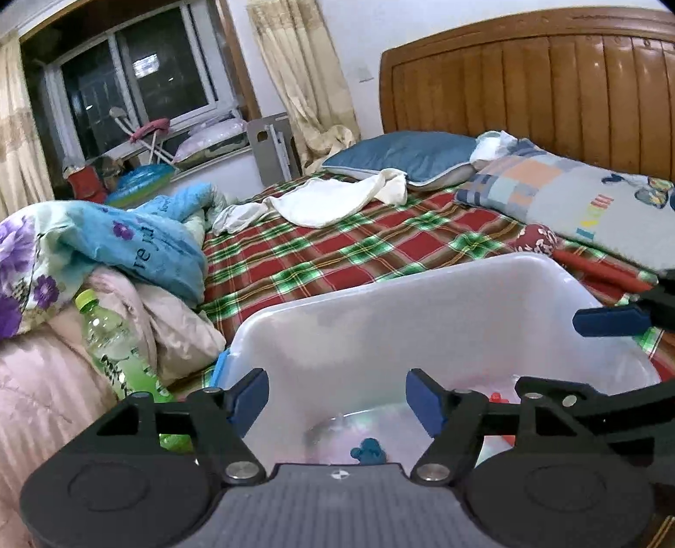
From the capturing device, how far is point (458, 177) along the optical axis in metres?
0.83

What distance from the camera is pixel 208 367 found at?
0.43 m

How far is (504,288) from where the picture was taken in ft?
0.81

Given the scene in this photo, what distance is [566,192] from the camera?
1.699ft

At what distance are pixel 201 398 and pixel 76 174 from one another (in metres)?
2.40

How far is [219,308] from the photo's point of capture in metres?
0.57

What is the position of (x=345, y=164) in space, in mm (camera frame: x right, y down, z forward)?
(30, -422, 1186)

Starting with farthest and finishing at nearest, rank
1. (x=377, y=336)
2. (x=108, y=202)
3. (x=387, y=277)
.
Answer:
(x=108, y=202) > (x=387, y=277) > (x=377, y=336)

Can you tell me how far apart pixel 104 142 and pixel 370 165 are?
7.352 feet

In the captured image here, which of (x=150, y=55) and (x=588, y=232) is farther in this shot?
(x=150, y=55)

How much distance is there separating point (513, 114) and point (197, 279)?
99.9 centimetres

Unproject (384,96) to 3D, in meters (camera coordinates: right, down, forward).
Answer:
(0.228, -0.882, 1.406)

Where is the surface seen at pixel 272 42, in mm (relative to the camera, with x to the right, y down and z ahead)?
(-370, -1364, 1495)

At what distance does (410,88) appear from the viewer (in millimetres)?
1225

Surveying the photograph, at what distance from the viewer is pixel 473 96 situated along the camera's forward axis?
0.94m

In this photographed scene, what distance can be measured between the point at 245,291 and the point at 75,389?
14.70 inches

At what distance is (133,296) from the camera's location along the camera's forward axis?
371mm

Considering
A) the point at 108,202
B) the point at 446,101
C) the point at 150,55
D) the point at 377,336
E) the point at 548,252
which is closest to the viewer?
the point at 377,336

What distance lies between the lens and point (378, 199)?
86.7cm

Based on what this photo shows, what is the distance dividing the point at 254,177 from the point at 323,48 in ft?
3.15

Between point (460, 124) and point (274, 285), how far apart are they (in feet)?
3.06

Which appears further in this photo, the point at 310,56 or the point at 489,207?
the point at 310,56
